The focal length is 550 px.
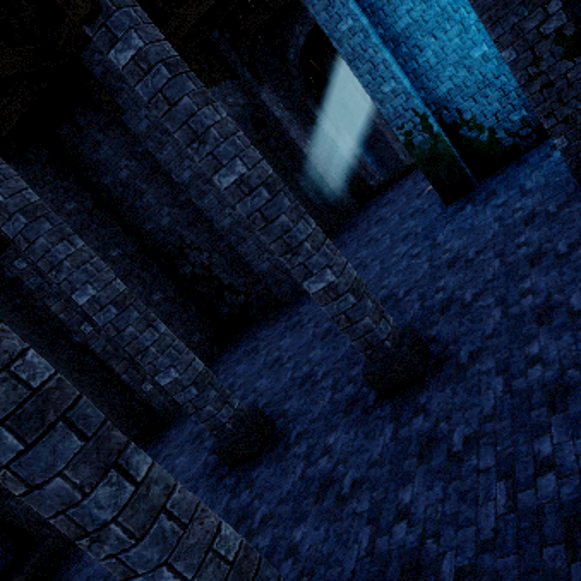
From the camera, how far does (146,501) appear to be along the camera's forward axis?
3.42m

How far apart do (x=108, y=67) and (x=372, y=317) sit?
10.0 metres

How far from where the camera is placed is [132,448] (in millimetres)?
3548

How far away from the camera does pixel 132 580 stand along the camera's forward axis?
11.4 feet

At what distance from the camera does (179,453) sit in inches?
449

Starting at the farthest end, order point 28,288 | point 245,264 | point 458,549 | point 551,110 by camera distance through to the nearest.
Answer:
1. point 245,264
2. point 28,288
3. point 551,110
4. point 458,549

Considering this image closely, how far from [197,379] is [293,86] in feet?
50.9

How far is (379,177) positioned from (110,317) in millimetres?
16865

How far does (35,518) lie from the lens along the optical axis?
10879 mm

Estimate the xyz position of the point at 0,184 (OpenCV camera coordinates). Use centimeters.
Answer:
(-370, -137, 771)

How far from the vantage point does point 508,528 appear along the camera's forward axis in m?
4.16

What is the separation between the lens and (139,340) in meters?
8.18

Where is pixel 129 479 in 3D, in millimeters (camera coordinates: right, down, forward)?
(-941, 1135, 3417)

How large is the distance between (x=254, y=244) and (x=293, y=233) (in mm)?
8049

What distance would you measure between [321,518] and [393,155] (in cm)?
2361

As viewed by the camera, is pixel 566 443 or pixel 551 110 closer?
pixel 566 443

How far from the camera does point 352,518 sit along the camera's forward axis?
570 centimetres

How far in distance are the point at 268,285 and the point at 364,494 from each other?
955 centimetres

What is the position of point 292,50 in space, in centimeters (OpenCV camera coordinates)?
(18, -878, 2044)

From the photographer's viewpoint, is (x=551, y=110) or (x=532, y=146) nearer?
(x=551, y=110)

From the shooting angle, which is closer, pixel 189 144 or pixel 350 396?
pixel 189 144

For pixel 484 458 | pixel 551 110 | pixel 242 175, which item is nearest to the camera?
pixel 484 458

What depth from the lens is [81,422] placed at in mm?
3381
